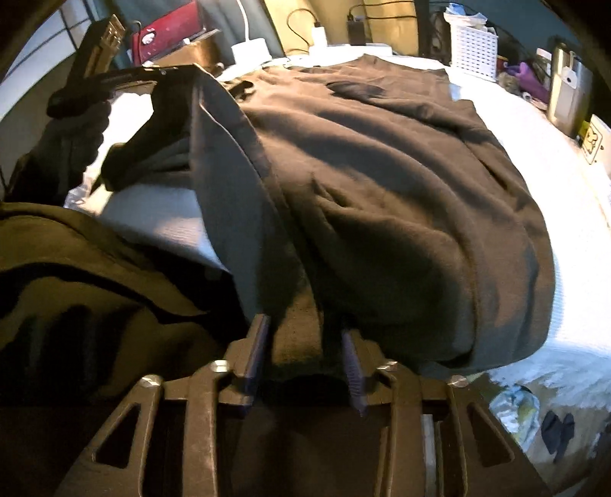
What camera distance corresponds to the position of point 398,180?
143 mm

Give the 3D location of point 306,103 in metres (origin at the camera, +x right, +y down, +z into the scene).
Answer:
(0.003, -0.184, 0.229)

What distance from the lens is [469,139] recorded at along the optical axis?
14.6 centimetres

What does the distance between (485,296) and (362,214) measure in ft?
0.262

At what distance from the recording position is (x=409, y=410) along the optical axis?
52 mm

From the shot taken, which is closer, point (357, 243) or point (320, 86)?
point (357, 243)

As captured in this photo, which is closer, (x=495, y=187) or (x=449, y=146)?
(x=495, y=187)

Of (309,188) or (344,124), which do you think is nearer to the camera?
(309,188)

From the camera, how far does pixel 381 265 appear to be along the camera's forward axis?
108mm

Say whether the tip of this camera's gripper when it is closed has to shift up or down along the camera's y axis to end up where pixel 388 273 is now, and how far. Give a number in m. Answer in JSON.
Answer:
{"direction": "up", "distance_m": 0.031}

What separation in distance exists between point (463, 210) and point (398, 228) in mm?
57

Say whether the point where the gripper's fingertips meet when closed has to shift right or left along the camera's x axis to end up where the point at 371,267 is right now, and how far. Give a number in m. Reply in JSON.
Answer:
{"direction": "right", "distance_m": 0.031}

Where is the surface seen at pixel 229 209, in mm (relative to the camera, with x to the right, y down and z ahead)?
(-40, -28, 120)

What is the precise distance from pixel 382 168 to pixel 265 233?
96 mm

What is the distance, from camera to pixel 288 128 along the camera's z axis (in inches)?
7.84

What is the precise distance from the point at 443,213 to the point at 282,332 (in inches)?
4.55

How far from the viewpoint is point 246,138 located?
0.126 metres

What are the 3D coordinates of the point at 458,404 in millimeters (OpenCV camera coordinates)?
(46, 42, 50)

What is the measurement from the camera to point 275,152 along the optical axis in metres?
0.178

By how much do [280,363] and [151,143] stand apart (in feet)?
0.859

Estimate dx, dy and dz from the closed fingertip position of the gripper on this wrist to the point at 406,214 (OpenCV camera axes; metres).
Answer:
(0.063, -0.066, 0.006)

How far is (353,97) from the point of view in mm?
225

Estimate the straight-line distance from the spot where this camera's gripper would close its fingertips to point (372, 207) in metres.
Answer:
0.083

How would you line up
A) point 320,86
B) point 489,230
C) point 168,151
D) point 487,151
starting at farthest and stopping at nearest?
point 320,86
point 168,151
point 487,151
point 489,230

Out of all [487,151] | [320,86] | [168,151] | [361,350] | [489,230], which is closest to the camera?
[361,350]

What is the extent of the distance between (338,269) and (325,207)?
3.1 centimetres

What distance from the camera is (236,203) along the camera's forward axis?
4.65 inches
